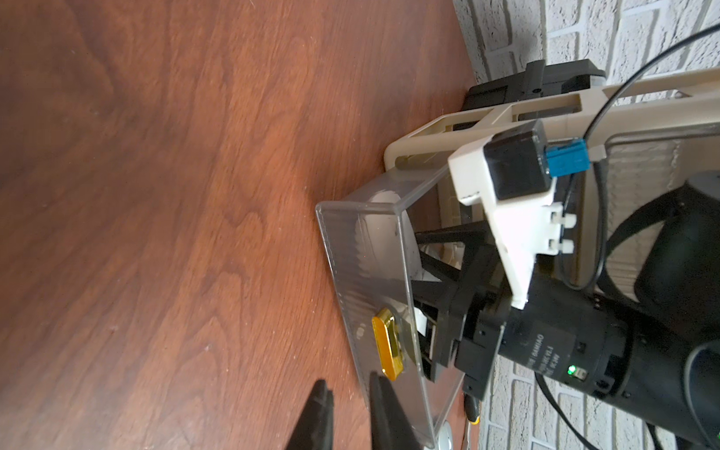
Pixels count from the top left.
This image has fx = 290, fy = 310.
### Are the camera and the spot at (184, 181) separated by more than 0.2 m?
No

### distance camera the spot at (436, 13)
(Unit: m)
The range from the camera to the spot at (436, 13) is 0.372 m.

### Tell me the distance between the camera and the spot at (508, 45). (Unit: m)
Looking through the camera, the spot at (508, 45) is about 0.503 m away.

